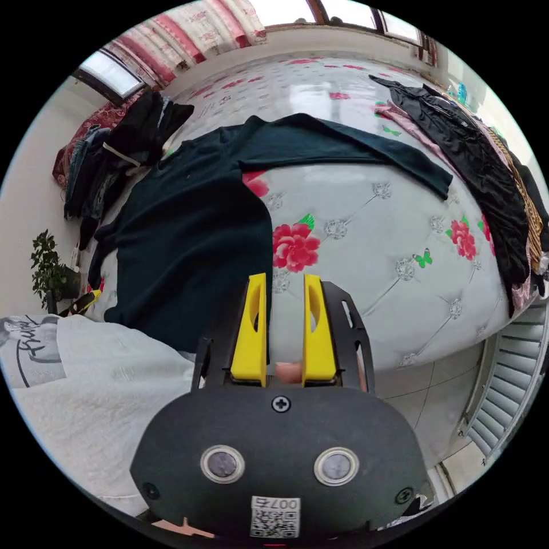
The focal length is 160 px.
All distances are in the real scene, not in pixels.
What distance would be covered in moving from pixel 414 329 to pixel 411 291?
5.0cm

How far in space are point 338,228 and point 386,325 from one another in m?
0.139

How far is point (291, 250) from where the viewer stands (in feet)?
0.683

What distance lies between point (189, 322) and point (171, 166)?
0.425 metres

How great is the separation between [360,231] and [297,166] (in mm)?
152

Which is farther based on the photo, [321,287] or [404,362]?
[404,362]

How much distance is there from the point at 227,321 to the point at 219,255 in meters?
0.170

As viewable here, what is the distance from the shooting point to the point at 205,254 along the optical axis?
0.770 ft

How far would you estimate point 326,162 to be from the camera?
0.707 feet

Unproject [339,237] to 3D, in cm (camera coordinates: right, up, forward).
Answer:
(8.5, 5.5, 19.5)

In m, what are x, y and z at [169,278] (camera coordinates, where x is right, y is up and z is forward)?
(-0.183, 0.001, 0.243)

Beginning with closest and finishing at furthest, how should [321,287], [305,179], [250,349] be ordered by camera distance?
[250,349]
[321,287]
[305,179]

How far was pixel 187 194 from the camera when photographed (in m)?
0.264

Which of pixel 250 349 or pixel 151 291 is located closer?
pixel 250 349

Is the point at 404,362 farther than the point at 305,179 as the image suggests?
No

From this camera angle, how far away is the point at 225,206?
0.241 meters

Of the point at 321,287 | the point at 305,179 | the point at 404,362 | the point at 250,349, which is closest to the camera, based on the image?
the point at 250,349

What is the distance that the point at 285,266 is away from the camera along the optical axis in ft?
0.679

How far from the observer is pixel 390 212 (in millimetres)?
182

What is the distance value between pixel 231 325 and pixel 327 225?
182 millimetres

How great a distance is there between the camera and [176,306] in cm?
23.9

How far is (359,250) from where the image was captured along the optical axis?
7.34 inches

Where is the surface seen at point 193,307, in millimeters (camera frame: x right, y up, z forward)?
(-128, -44, 230)
